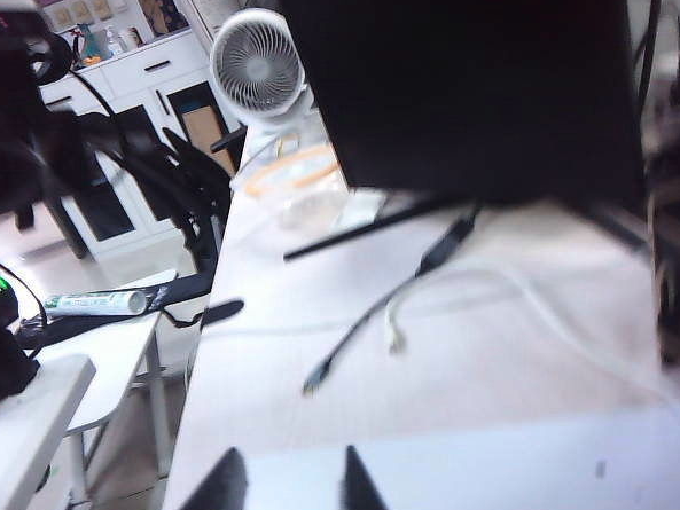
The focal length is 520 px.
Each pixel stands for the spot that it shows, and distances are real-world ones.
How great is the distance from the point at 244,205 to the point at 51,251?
12.403 ft

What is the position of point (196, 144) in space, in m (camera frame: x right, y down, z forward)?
(-0.895, -0.688, 3.266)

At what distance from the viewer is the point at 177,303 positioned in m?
1.546

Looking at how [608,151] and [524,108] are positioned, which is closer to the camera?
[608,151]

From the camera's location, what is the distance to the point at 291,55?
1.044 metres

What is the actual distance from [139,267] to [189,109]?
1.007 meters

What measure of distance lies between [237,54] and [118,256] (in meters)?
2.770

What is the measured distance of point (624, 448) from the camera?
30.1 centimetres

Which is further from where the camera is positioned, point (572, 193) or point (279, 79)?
point (279, 79)

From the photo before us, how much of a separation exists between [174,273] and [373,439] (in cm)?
151.2

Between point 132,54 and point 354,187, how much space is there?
9.490 ft

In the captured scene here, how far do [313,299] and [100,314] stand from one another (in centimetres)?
123.5

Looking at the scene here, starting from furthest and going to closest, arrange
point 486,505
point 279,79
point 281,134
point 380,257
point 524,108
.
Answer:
point 281,134
point 279,79
point 380,257
point 524,108
point 486,505

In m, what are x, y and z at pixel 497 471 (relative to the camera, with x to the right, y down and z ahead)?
(0.094, 0.130, 0.315)

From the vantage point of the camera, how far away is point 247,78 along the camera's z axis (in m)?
1.083

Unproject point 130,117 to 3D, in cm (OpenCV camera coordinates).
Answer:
(-128.6, -84.4, 321.7)

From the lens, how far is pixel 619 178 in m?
0.420

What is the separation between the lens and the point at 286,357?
48.6 centimetres

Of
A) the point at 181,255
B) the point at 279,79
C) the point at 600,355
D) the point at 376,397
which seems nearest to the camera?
the point at 600,355

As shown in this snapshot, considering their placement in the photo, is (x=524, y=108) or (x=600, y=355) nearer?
(x=600, y=355)

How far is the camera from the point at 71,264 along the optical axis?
11.981 ft

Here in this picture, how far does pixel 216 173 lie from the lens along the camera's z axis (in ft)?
5.811

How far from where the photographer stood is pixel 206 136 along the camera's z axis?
10.582 feet
